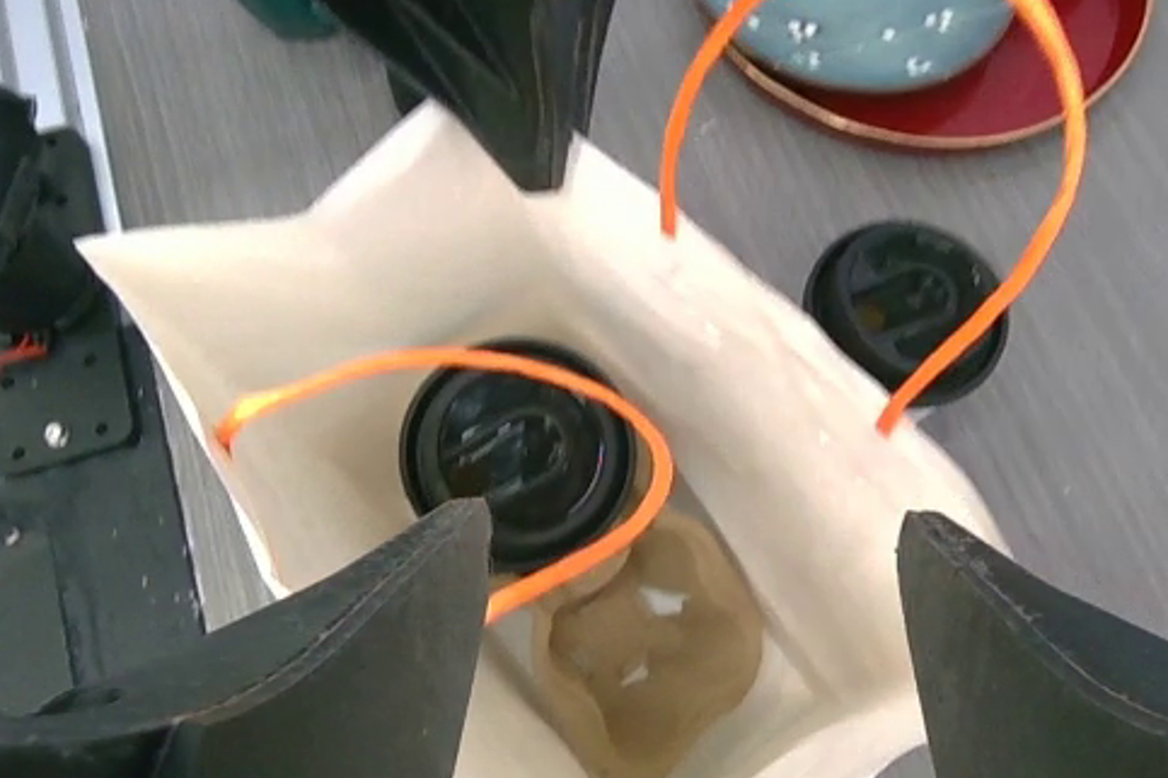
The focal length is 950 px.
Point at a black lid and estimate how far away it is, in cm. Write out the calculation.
Pixel: (523, 443)
Edge pixels: (401, 436), (619, 509)
Span in the image = sqrt((619 - 401)^2 + (509 - 436)^2) = 230 px
Actual span ≈ 8.4 cm
Distance from the camera = focal length * actual span / span in the image = 950 * 8.4 / 230 = 34.7 cm
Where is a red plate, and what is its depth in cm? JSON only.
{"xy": [1002, 102], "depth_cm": 58.0}
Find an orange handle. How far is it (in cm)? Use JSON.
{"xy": [496, 358], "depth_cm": 33.5}
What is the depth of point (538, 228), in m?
0.29
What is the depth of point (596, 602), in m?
0.43
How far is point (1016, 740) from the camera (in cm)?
9.4
